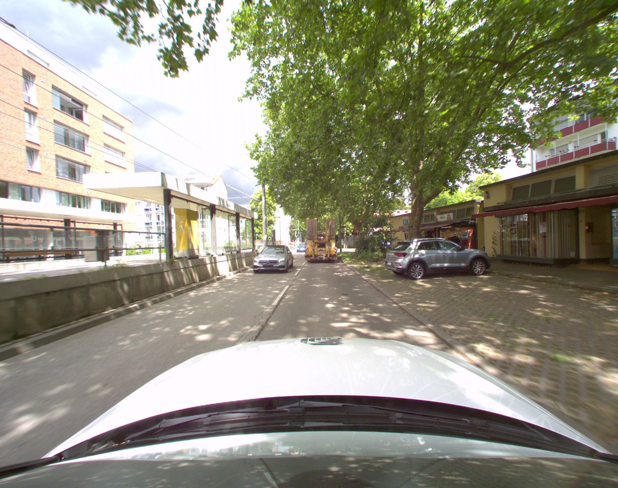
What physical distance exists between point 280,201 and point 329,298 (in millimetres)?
20443

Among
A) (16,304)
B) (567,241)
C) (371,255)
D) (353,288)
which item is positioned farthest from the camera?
(371,255)

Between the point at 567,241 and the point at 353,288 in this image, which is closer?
the point at 353,288

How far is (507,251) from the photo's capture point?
12328 mm

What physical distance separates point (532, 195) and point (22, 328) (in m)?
17.3

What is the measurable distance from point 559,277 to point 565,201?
3.26 meters

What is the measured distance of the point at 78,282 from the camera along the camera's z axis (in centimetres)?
507

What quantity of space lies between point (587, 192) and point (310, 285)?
10193 mm

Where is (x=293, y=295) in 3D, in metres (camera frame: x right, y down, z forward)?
(-0.47, 1.54, 7.72)

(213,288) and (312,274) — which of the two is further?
(312,274)

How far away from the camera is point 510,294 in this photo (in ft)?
20.9

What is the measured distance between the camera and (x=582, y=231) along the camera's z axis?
377 inches

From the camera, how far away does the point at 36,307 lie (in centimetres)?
433

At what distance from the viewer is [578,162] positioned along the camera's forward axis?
944cm

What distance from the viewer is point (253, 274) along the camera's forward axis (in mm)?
13174

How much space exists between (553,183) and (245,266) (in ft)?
53.5

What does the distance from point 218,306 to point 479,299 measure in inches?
259

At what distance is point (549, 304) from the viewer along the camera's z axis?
5.35m

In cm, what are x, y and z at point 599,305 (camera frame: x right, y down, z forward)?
(606, 126, 507)

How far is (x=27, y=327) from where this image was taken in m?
4.18

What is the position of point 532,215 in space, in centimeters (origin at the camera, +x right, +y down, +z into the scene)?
(985, -126, 1080)

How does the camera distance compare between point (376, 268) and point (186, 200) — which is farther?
point (376, 268)

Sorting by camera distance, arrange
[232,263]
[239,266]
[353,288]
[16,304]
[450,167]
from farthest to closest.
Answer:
[239,266]
[232,263]
[353,288]
[450,167]
[16,304]
